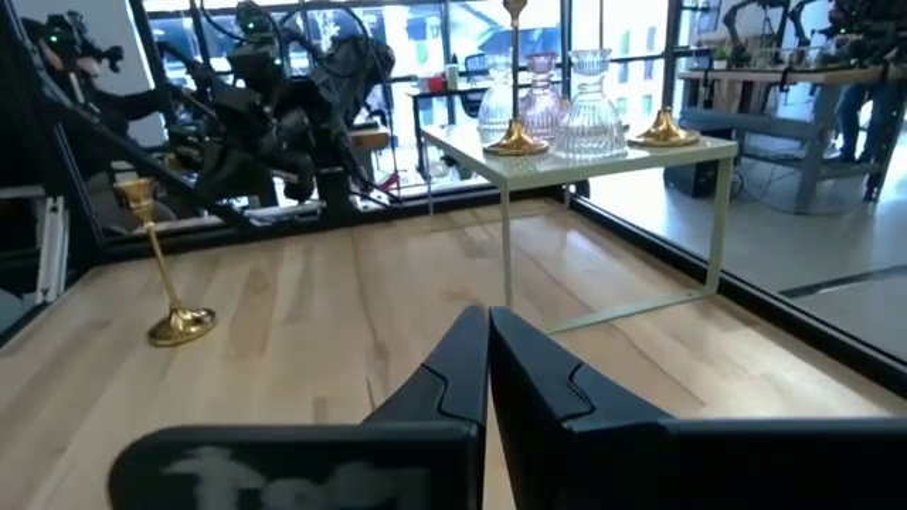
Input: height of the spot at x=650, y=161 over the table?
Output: 14.7 cm
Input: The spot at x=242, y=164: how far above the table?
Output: 14.6 cm
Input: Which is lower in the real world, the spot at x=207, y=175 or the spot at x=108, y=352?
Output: The spot at x=108, y=352
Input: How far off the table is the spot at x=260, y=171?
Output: 13.5 cm
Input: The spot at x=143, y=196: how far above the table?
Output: 14.7 cm
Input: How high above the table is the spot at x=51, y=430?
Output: 0.0 cm
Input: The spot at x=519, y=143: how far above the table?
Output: 16.0 cm
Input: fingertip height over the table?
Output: 18.5 cm
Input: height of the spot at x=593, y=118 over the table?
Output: 18.3 cm
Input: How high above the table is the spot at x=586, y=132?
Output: 17.2 cm
